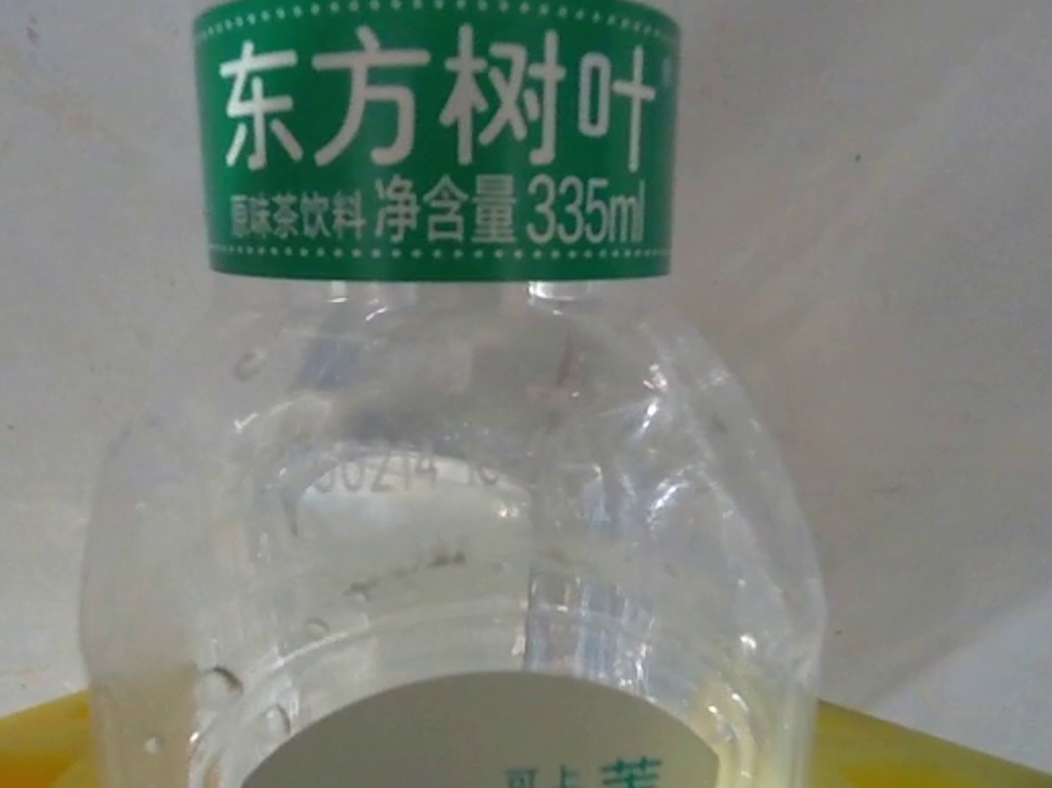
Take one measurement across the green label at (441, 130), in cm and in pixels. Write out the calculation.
Physical size ≈ 4.8 cm
Edge pixels: (203, 130), (673, 130)
Size in the image = 673 - 203 = 470 px
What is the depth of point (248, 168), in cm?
7.5
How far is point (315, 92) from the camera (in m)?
0.069
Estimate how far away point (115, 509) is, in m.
0.106
